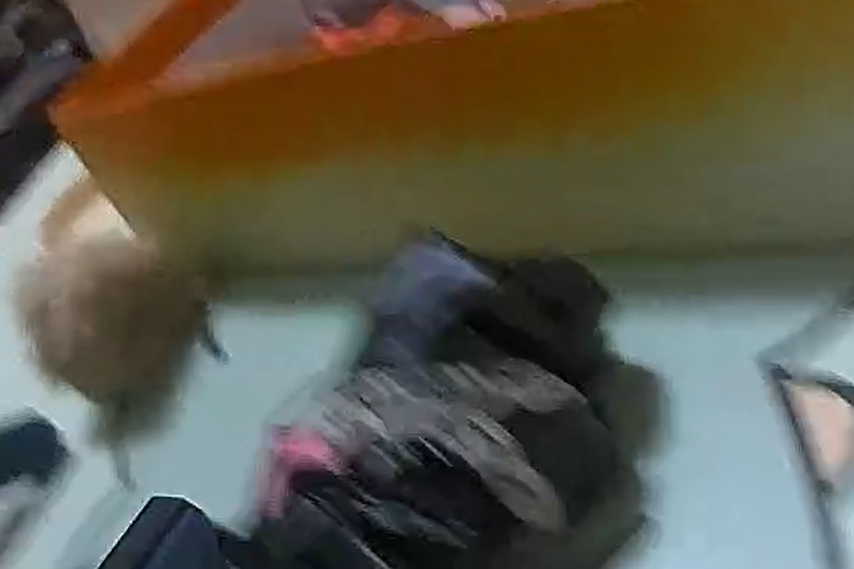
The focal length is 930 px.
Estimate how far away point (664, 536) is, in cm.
15.4
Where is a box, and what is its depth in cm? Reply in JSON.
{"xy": [565, 116], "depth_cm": 17.7}
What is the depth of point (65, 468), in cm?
23.0
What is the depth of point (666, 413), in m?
0.17
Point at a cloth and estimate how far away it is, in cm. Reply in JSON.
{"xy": [460, 492], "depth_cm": 14.1}
